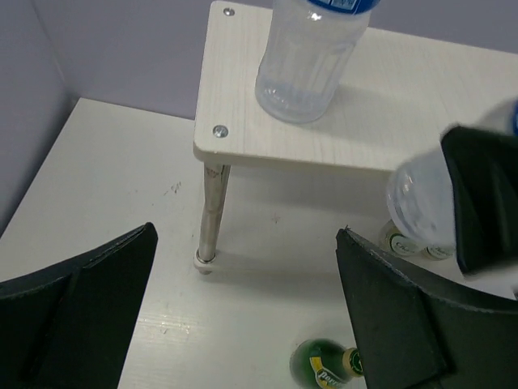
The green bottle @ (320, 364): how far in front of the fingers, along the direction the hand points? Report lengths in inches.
0.3 in
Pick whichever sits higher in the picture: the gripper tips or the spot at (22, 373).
The gripper tips
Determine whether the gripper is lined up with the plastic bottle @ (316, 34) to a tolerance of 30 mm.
No
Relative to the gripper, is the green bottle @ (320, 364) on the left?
No
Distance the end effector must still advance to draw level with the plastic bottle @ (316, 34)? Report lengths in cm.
12.8 cm
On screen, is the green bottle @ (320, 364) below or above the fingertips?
Below
